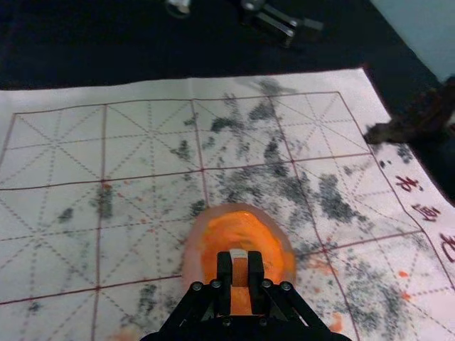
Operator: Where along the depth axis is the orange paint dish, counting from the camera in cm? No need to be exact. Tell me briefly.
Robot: The depth is 24 centimeters.
